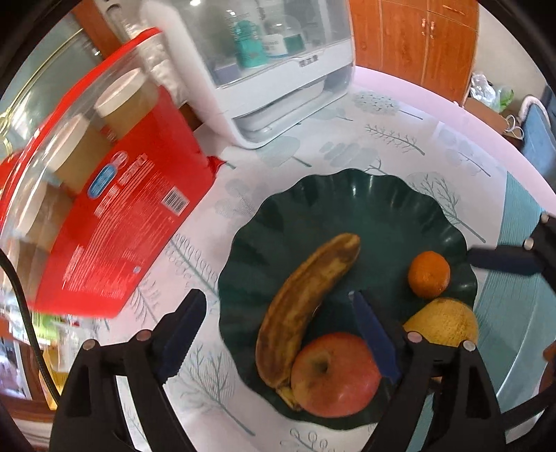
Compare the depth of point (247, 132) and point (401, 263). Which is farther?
point (247, 132)
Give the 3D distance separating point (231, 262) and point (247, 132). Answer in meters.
0.169
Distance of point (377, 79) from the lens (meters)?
0.307
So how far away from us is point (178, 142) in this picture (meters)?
0.190
